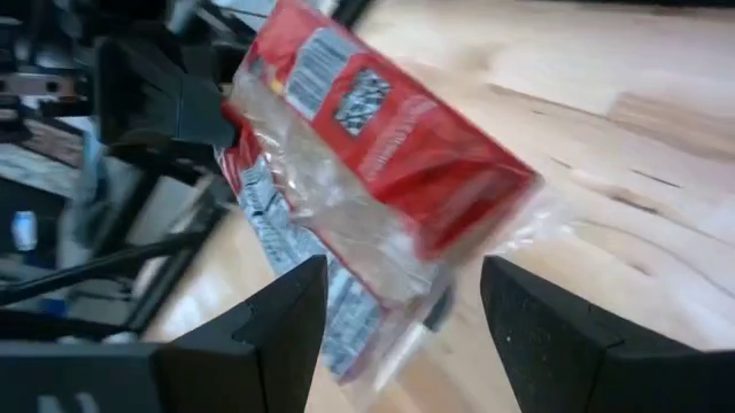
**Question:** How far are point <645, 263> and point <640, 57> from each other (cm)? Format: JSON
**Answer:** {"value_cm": 17.2}

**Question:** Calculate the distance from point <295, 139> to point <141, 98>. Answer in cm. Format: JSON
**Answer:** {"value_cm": 10.6}

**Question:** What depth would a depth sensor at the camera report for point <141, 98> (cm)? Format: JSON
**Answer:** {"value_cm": 20.2}

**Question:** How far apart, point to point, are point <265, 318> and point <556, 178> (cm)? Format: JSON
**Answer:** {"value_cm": 28.6}

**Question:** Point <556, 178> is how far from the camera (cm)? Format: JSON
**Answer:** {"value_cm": 29.5}

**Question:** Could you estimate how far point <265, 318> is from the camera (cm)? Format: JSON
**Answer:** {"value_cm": 6.7}

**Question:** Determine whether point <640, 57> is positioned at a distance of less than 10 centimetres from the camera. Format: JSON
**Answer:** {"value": false}

